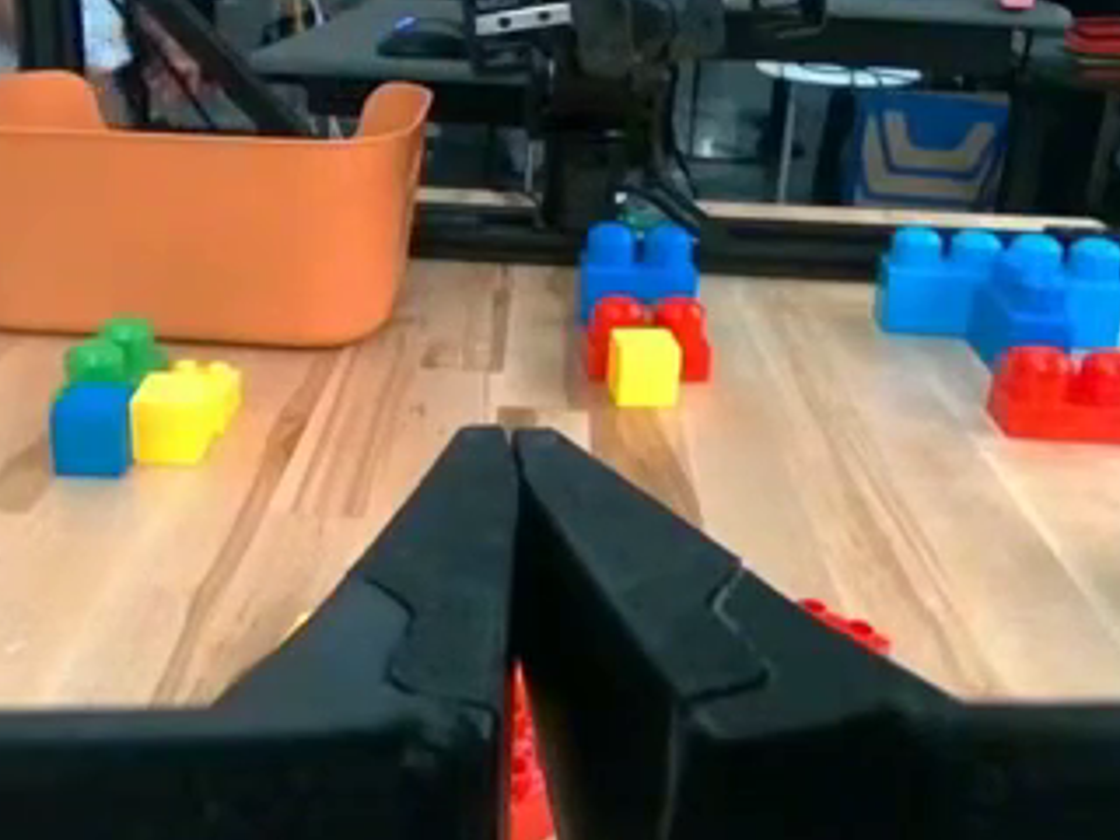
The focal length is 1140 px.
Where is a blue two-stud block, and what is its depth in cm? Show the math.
Position in the image: (925, 281)
Opposite edges: (880, 279), (982, 285)
Span in the image = √((982 - 880)² + (285 - 279)²) = 102 px
Actual span ≈ 5.5 cm
Depth = focal length × actual span / span in the image = 1140 × 5.5 / 102 = 61.5 cm
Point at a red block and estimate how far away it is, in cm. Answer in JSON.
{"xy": [1065, 400], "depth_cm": 52.7}
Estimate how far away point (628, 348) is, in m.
0.558
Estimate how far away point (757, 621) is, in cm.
6.7
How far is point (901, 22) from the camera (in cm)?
102.5
